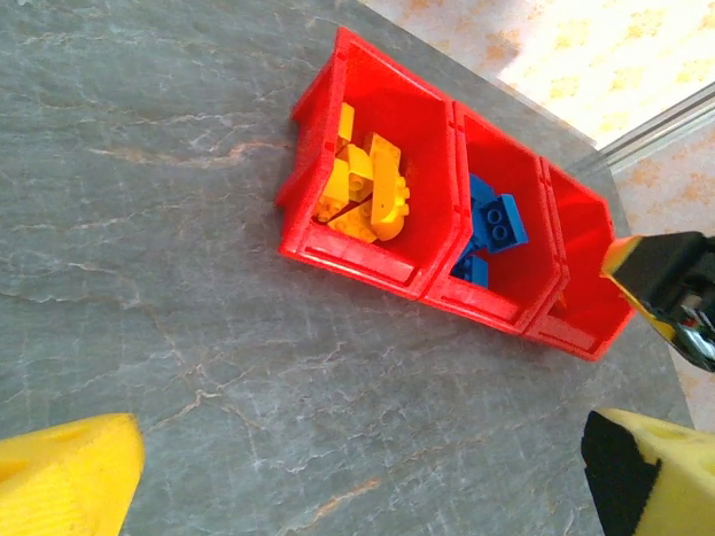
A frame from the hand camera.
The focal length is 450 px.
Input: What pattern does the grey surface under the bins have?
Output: marble-like veins
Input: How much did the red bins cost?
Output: I can't tell the price of the bins from the photo.
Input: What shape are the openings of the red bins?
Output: roughly rectangular
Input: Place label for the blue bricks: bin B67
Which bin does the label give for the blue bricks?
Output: bin B67
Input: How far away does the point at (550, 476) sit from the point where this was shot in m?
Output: The point at (550, 476) is at a depth of 0.406 metres.
